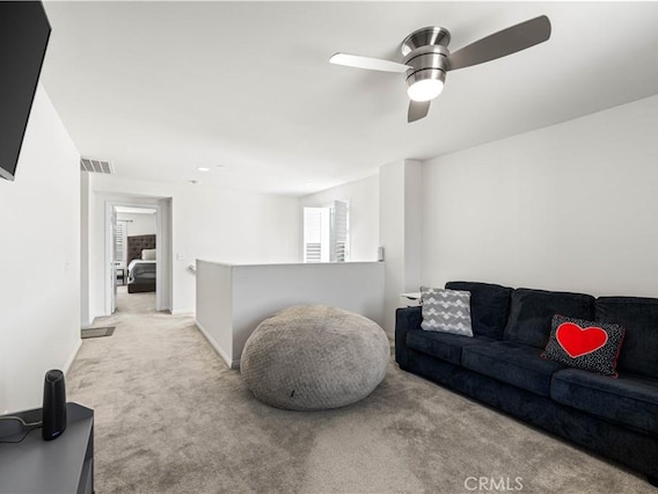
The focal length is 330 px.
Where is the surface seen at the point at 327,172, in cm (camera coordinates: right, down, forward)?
(-4, -112, 499)

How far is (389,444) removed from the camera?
211 cm

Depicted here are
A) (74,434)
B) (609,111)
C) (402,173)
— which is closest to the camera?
(74,434)

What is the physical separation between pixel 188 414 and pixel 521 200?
11.7 feet

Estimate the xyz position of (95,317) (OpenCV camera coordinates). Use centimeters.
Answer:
(-397, 119, 546)

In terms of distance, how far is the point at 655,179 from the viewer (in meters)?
2.61

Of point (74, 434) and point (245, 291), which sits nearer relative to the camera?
point (74, 434)

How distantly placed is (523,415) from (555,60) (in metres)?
2.32

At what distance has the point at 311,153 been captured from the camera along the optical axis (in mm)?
4013

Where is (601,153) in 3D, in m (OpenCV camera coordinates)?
(2.25, -0.77, 2.87)

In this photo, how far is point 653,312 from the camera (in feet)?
7.74

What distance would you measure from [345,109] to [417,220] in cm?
215

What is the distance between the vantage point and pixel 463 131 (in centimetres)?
334

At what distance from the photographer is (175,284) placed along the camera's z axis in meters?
5.87

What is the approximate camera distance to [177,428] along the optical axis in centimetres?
222

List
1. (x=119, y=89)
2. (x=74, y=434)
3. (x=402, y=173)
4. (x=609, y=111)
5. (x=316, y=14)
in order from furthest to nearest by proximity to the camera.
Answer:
(x=402, y=173) → (x=609, y=111) → (x=119, y=89) → (x=316, y=14) → (x=74, y=434)

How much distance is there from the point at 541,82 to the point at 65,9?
2.85 metres

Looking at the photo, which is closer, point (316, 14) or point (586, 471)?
point (316, 14)

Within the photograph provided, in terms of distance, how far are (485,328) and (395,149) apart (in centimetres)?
214

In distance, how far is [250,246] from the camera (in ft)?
22.0

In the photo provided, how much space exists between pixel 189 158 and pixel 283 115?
196cm

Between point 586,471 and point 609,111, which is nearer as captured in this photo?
point 586,471

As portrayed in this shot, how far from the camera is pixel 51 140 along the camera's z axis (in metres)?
2.58
